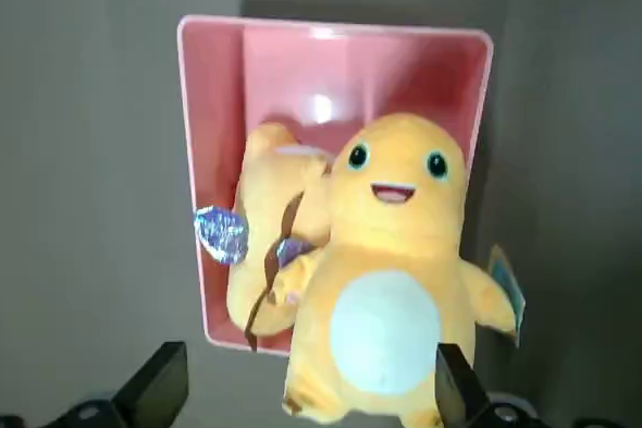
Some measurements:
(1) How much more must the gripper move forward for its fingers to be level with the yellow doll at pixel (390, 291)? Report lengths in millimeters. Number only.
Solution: 133
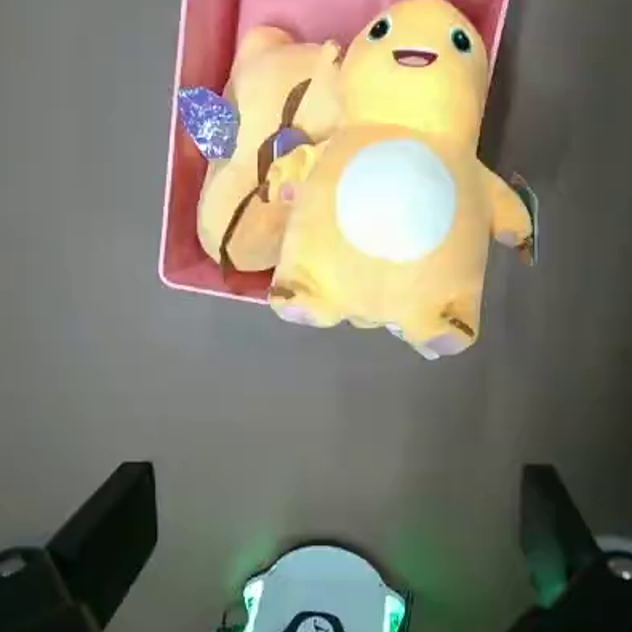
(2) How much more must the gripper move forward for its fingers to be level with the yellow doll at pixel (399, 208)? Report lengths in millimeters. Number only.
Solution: 240
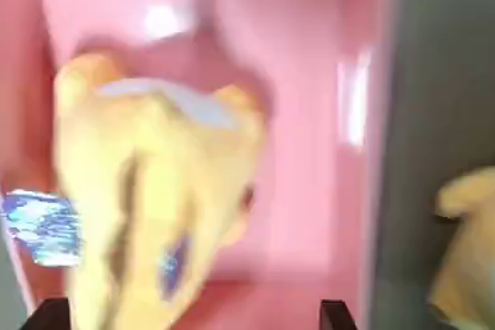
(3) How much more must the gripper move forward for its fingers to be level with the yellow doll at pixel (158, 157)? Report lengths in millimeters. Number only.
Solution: 131
